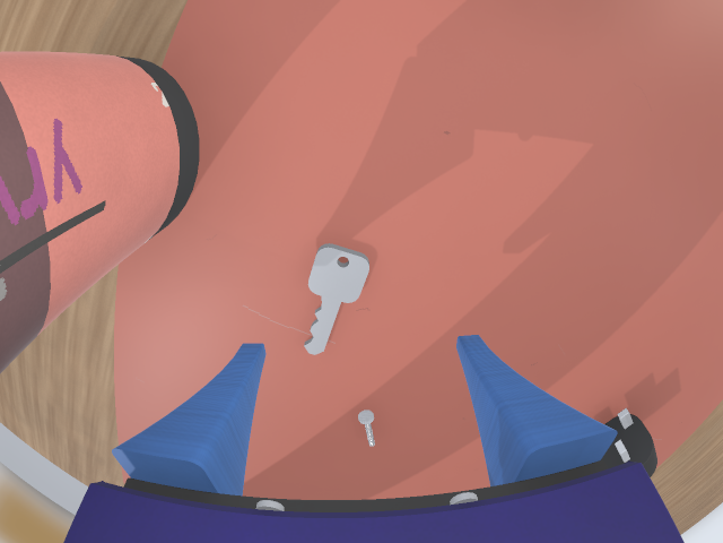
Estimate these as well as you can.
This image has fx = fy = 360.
For this image, is the spot at (581, 353) less than 60 mm away from the camera? No.
Is the key at (333, 289) nearer to the point the photo was taken from than the charger at (633, 442)? Yes.
Between the bolt at (367, 419) and the spot at (5, 395), what's closest to the camera? bolt at (367, 419)
Which one is closer to the lens, the spot at (191, 60) or the spot at (541, 324), in this image? spot at (191, 60)
Does the spot at (659, 83) lie beyond 60 mm of the camera? Yes.
Could you estimate how far the spot at (210, 42) is from the camera, in millimeters? Digits only. 93
How far into the scene is the spot at (261, 335), counting from the camera, in millimeters? Digits only. 140
